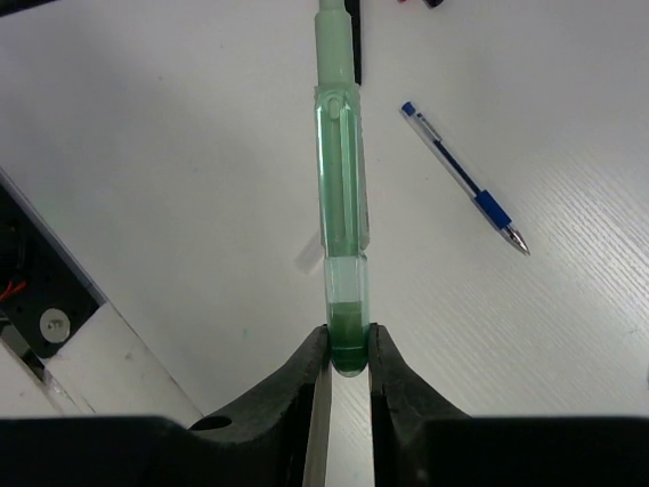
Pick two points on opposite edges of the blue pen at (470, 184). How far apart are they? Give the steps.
Actual span ≈ 13.7 cm
Endpoints: (403, 105), (529, 253)
Apparent span = sqrt((529 - 403)^2 + (253 - 105)^2) = 194 px
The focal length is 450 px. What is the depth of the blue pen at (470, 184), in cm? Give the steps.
Distance from the camera = focal length * actual span / apparent span = 450 * 13.7 / 194 = 31.8 cm
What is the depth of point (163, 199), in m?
0.367
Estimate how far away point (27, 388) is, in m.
0.401
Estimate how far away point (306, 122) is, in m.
0.342
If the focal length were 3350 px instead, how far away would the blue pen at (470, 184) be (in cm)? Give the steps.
Distance from the camera = focal length * actual span / apparent span = 3350 * 13.7 / 194 = 236.6 cm
